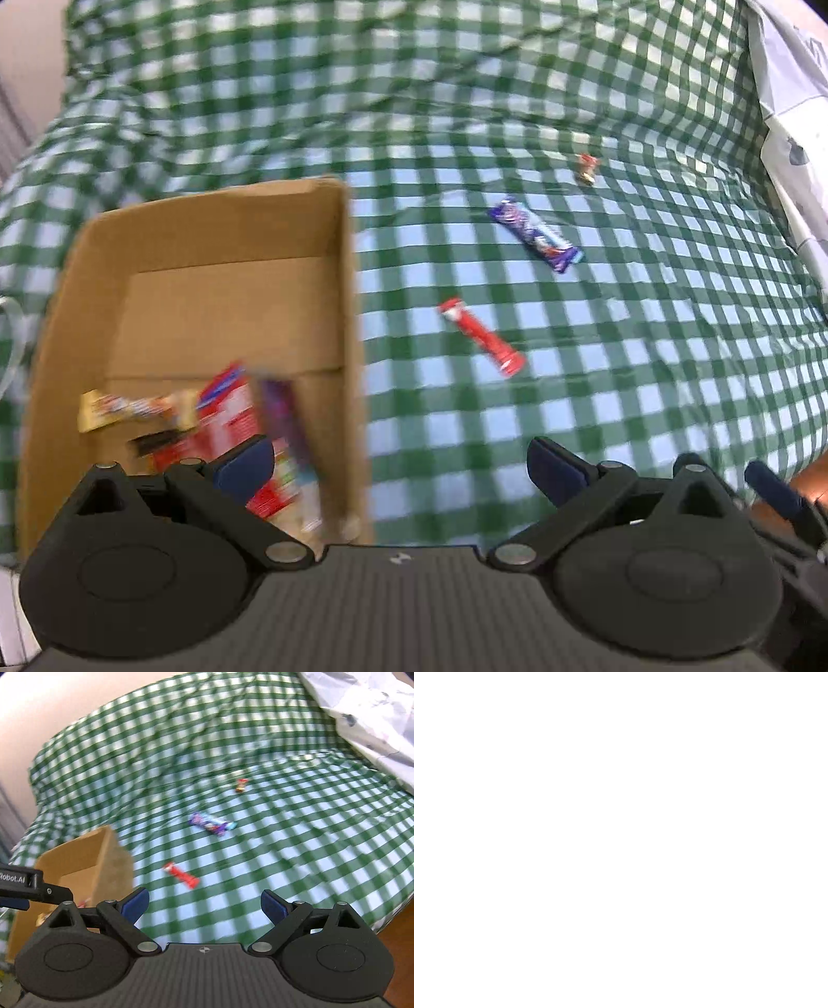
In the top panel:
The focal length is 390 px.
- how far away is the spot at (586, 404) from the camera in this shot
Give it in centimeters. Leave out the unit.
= 36.9
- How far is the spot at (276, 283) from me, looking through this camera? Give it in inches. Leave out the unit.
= 15.1
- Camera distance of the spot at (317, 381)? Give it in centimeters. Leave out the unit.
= 33.9
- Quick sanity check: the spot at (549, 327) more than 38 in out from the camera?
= no
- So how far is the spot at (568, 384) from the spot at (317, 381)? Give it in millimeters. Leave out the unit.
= 249
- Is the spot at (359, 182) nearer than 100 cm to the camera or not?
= yes
